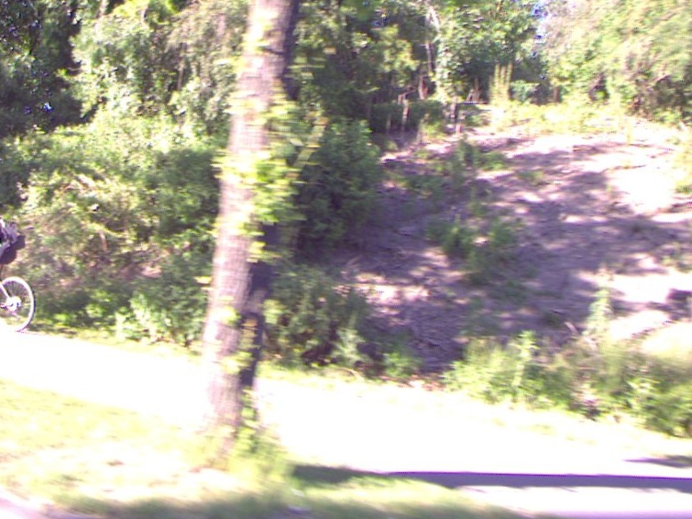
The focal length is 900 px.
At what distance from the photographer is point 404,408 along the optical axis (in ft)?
33.3

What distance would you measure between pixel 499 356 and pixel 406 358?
1.19 m

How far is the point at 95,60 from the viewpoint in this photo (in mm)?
17526

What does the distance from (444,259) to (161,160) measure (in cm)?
568

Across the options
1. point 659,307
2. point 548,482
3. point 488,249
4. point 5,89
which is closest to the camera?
point 548,482

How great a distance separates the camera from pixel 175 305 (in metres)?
11.9

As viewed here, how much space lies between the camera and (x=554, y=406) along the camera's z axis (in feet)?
37.4

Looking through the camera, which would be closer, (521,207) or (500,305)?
(500,305)

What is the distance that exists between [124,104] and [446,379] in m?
10.4

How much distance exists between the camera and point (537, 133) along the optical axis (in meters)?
19.5

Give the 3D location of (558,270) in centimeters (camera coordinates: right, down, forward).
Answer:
(317, 16, 1498)

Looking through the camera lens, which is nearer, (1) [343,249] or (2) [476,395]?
(2) [476,395]

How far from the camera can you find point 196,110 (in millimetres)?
17795

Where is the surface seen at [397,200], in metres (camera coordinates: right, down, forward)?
(0.85, -1.02, 16.81)

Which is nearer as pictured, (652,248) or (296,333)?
(296,333)

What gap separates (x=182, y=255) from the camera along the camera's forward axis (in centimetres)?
1264

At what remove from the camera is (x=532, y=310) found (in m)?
14.1

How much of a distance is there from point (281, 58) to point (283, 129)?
0.46 m

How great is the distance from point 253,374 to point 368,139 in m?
13.6

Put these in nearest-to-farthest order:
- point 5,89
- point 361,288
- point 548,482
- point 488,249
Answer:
point 548,482, point 361,288, point 488,249, point 5,89

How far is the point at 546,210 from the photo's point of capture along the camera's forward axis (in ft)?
54.2

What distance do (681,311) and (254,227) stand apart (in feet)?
32.1

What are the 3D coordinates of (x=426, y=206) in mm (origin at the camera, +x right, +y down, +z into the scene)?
(1339, -887, 16555)
